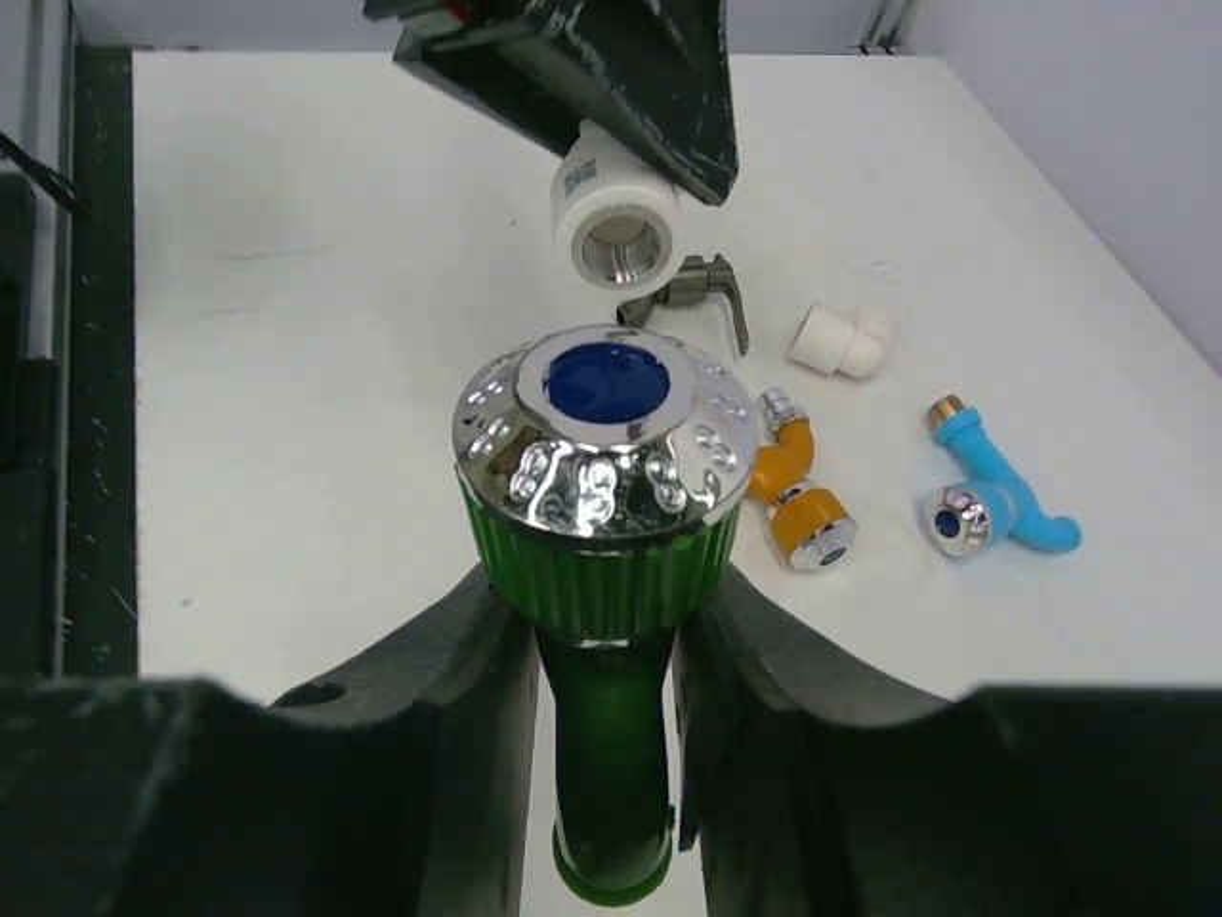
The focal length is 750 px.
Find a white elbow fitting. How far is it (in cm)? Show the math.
Position in the image: (617, 218)
Edge pixels: (552, 185), (684, 254)
Size in the image = √((684 − 552)² + (254 − 185)²) = 149 px
Real size ≈ 4.1 cm
Depth = focal length × real size ÷ size in the image = 750 × 4.1 ÷ 149 = 20.6 cm
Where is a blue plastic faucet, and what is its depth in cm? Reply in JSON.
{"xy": [974, 514], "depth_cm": 38.3}
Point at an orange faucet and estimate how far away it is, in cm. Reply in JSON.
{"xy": [812, 524], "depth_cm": 35.9}
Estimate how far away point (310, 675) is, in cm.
31.5
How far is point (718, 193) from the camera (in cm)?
20.9
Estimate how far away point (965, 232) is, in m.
0.571
